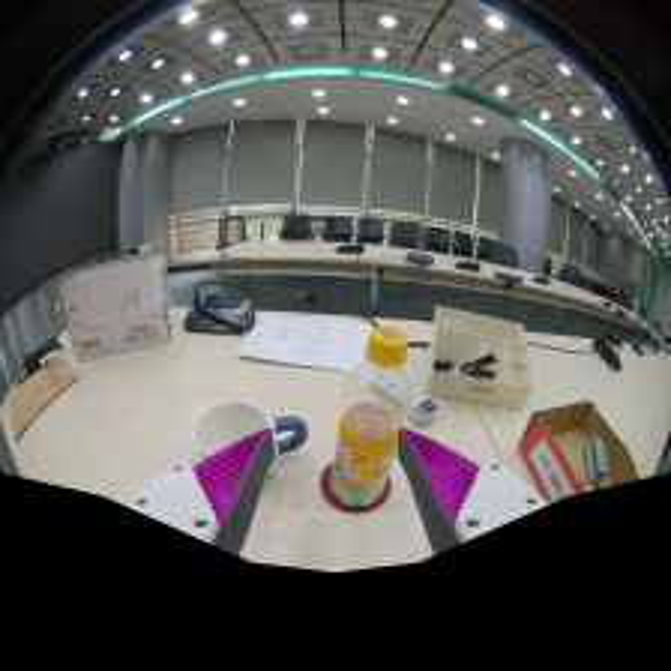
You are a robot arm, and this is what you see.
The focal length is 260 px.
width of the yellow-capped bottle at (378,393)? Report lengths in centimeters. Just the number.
4.6
